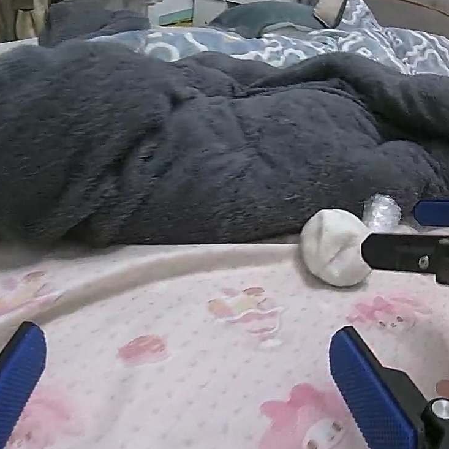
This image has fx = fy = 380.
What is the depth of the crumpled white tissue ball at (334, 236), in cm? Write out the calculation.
True size ≈ 6.2 cm
Endpoints: (333, 209), (336, 286)
Size in the image = sqrt((336 - 333)^2 + (286 - 209)^2) = 77 px
Distance from the camera = focal length * true size / size in the image = 380 * 6.2 / 77 = 30.6 cm
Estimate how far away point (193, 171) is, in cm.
29.9
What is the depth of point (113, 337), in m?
0.228
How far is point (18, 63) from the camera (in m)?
0.214
